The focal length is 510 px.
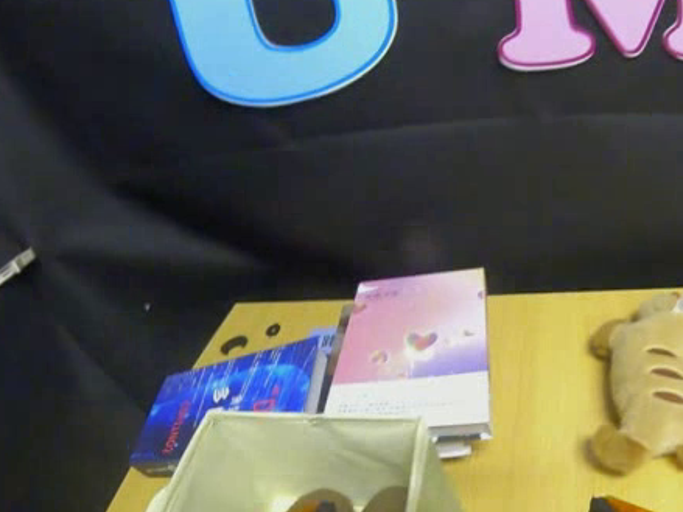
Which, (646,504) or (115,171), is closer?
(646,504)

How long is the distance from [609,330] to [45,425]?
3.411ft

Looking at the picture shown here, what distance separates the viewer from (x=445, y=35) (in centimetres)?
56.4

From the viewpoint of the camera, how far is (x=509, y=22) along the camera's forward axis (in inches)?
21.06

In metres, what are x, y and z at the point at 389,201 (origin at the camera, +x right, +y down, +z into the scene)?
(0.066, -0.089, 0.721)

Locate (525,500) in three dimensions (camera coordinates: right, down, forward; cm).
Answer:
(16.2, 26.2, 40.3)

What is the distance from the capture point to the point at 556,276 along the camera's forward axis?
71.2 cm

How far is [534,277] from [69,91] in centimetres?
84.8

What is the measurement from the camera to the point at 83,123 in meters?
0.777

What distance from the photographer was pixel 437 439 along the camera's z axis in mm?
414

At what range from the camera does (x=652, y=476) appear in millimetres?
371

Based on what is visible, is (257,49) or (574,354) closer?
(574,354)

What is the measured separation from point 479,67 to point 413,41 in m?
0.091

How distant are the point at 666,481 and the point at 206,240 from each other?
80.8 centimetres

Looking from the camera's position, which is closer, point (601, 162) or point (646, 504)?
point (646, 504)

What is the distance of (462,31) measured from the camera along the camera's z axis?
0.556m

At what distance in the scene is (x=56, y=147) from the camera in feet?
2.703
